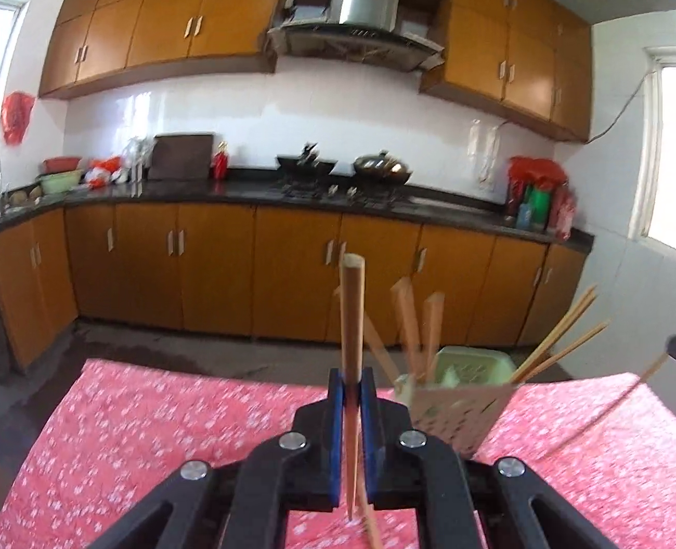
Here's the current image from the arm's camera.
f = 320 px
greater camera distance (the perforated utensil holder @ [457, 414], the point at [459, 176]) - the point at [459, 176]
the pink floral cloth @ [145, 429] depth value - 1.0ft
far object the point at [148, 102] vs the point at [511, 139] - the point at [511, 139]
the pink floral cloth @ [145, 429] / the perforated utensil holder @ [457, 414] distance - 1.2ft
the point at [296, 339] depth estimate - 5.3ft
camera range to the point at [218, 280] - 4.8ft
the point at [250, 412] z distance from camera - 1.3ft
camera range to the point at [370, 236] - 4.7ft
